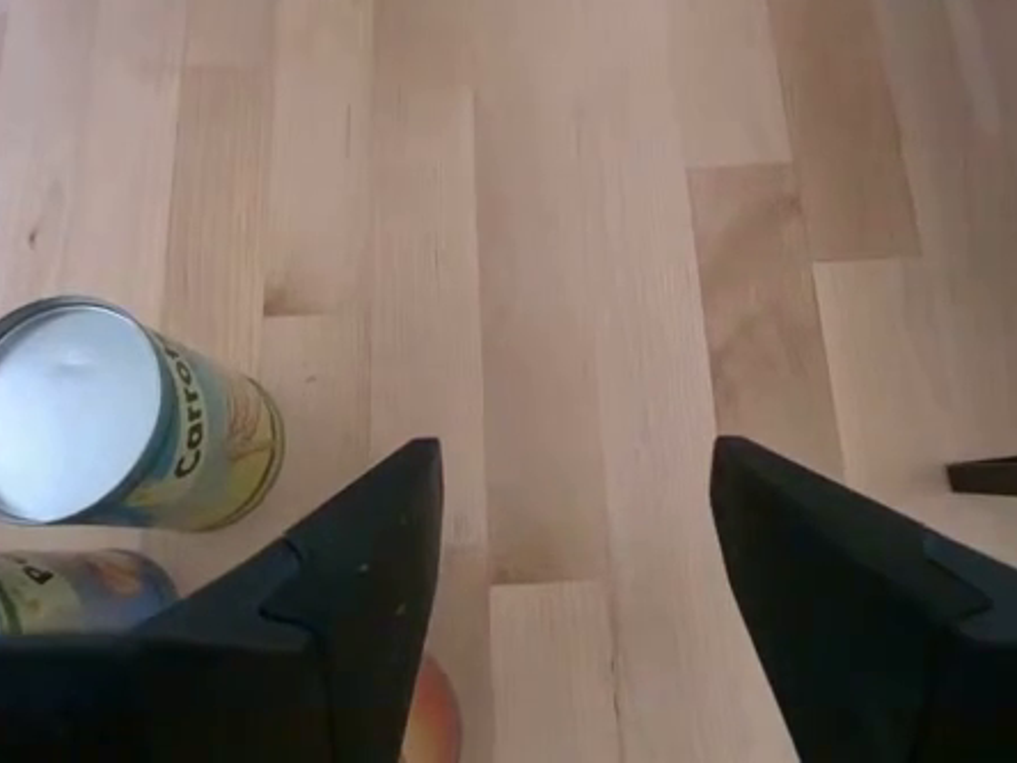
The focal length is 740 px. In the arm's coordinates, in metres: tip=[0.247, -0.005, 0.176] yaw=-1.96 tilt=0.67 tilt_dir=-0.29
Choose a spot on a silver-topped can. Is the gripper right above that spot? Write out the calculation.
Silver-topped can: pixel (104, 431)
Where the gripper would land: (585, 539)
Error right in the image ≈ -0.138 m
Error up in the image ≈ 0.026 m
Image right, in the arm's axes = (cos(yaw), sin(yaw)) = (cos(-1.96), sin(-1.96)) = (-0.379, -0.925)
Image up, in the arm's axes = (-sin(yaw), cos(yaw)) = (0.925, -0.379)
Move = error right × image right + error up × image up = -0.138 × (-0.379, -0.925) + 0.026 × (0.925, -0.379) = (0.076, 0.118) m
Goal = tip + move = (0.247, -0.005) + (0.076, 0.118) = (0.323, 0.113) m
Distance to move = √(0.076² + 0.118²) = 0.140 m
Lined up (within 0.02 m)? 0.140 ≥ 0.02, so no
